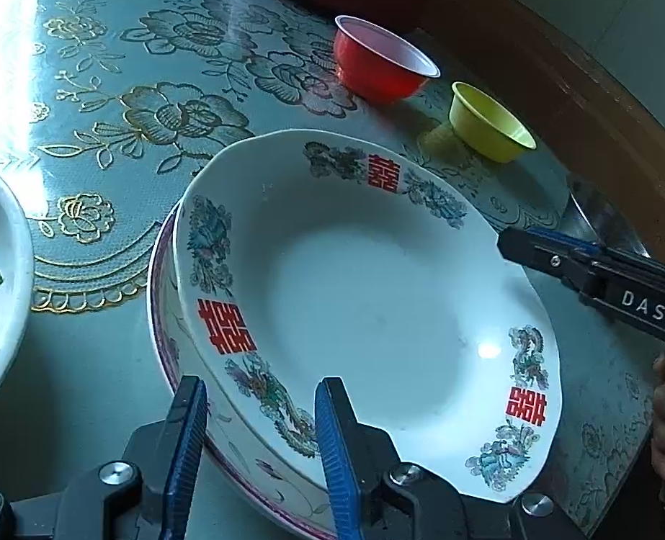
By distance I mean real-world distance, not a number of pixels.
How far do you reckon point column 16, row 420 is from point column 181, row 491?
Around 9.6 cm, point to point.
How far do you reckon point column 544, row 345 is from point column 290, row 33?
Around 43.1 cm, point to point.
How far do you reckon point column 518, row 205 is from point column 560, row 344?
Around 17.3 cm, point to point.
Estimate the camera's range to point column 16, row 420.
Roughly 12.1 cm.
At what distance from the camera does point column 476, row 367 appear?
21.8 cm from the camera.
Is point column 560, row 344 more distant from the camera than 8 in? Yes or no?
yes
